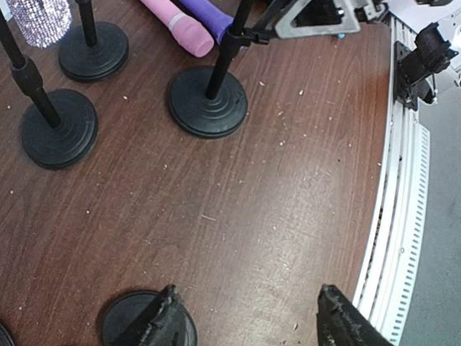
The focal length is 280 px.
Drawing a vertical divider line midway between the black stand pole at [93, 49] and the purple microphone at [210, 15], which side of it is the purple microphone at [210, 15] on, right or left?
Right
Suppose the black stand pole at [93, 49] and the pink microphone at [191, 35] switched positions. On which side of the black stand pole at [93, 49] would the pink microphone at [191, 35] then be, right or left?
Left
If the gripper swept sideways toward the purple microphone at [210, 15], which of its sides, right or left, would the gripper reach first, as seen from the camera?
Right
